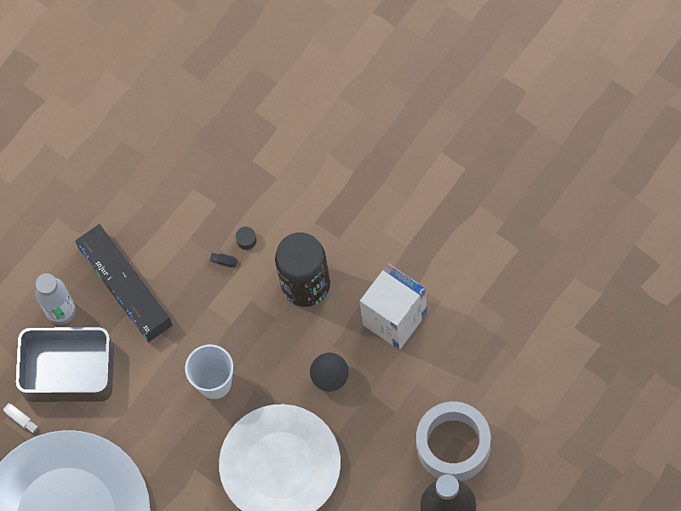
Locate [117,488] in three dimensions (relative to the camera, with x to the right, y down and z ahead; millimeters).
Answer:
(-322, 336, 3593)

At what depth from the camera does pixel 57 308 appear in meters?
3.616

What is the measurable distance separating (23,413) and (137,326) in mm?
209

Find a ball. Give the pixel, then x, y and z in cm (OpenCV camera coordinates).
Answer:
[329,371], at (-1.7, 16.7, 358.4)

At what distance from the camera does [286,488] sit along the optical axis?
358.5 cm

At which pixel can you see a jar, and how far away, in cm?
[302, 269], 354.7 cm

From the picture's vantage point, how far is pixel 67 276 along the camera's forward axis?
146.09 inches

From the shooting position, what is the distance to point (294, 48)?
381.1 cm

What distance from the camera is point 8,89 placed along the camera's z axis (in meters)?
3.813

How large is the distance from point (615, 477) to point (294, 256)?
559 millimetres

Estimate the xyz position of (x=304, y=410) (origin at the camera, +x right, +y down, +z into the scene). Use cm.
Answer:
(-5.2, 22.5, 360.7)

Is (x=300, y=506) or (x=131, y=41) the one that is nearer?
(x=300, y=506)

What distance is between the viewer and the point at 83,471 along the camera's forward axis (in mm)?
3609

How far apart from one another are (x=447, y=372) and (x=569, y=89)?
48.1cm

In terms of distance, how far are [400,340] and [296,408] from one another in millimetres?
180

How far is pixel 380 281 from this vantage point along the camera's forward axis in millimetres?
3557

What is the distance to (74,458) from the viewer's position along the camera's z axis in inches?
142.17

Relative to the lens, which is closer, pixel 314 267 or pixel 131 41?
pixel 314 267
